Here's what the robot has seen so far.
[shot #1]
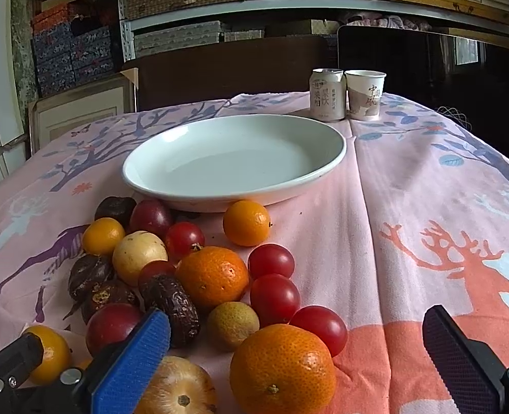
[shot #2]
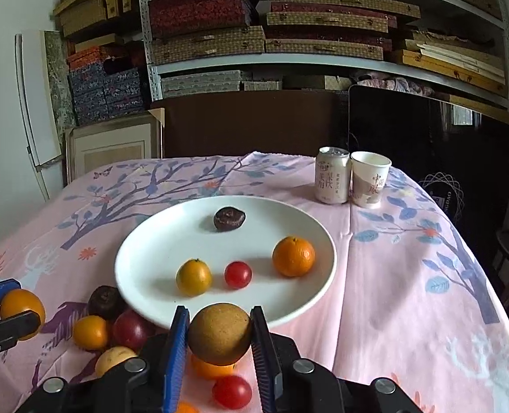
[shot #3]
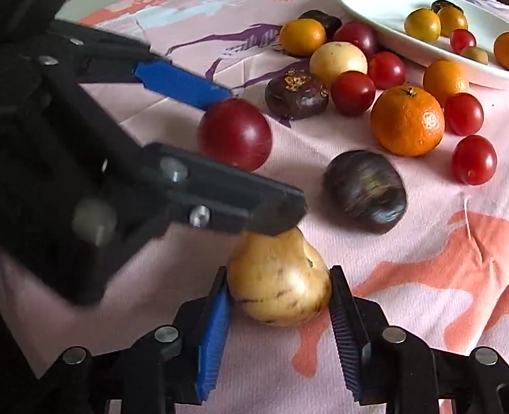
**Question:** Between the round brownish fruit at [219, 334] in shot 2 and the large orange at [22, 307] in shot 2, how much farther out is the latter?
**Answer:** My estimate is 29 mm.

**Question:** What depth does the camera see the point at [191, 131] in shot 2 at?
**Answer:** Around 1277 mm.

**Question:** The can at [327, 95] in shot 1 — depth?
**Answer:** I'd estimate 503 mm.

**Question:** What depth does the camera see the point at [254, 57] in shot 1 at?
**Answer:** Around 1208 mm.

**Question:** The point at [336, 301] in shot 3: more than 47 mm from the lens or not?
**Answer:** yep

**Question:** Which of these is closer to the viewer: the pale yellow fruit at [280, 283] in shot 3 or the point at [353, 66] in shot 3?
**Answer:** The pale yellow fruit at [280, 283] in shot 3 is closer to the camera.

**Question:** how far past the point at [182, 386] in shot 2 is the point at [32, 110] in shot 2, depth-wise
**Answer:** Estimated 891 mm.

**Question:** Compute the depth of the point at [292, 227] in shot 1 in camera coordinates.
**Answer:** I'd say 266 mm.

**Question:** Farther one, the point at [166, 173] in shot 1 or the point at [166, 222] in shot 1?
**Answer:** The point at [166, 173] in shot 1 sits farther back.

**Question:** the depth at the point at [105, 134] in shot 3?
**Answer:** 67 mm or so.

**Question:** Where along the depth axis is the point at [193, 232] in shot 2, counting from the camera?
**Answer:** Depth: 386 mm.

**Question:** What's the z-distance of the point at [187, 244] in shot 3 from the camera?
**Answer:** I'd say 146 mm.

